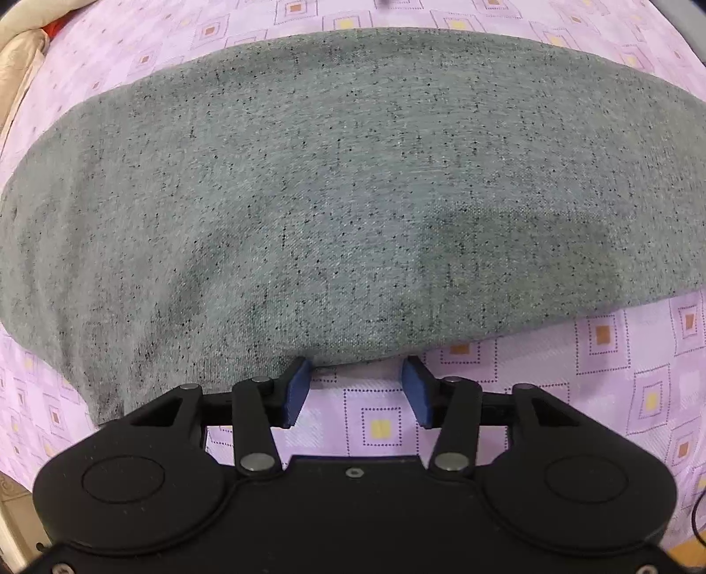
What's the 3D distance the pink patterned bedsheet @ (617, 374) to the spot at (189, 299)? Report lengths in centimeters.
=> 21.9 centimeters.
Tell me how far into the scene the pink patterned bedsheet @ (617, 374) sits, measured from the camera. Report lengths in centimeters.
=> 12.8 centimeters.
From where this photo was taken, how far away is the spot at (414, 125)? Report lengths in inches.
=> 5.3 inches.
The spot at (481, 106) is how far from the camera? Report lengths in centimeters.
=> 13.4 centimeters.
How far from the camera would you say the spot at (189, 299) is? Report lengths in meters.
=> 0.139 meters.
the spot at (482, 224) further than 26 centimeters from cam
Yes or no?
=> No.
